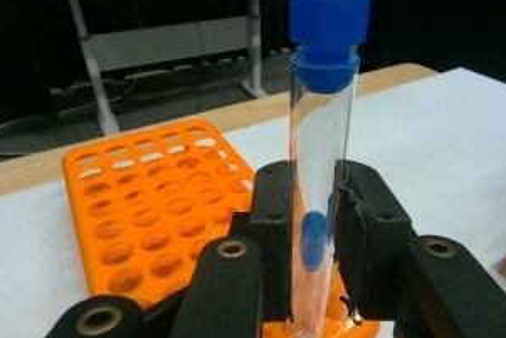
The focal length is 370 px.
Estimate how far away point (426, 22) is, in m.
1.216
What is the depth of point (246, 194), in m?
0.254
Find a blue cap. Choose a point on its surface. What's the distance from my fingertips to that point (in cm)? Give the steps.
Where the fingertips would meet: pixel (310, 204), depth ≈ 11.4 cm
Blue cap: pixel (330, 2), depth ≈ 5.6 cm
Forward = object depth - fingertip depth = 5.6 - 11.4 = -5.8 cm
Right of the fingertips ≈ -0.2 cm
Down from the fingertips ≈ -3.5 cm
Total distance = √(forward² + right² + down²) = √((-5.8)² + (-0.2)² + (-3.5)²) = 6.8 cm
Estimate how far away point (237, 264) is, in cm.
6.7
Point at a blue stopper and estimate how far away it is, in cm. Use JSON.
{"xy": [315, 219], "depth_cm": 8.0}
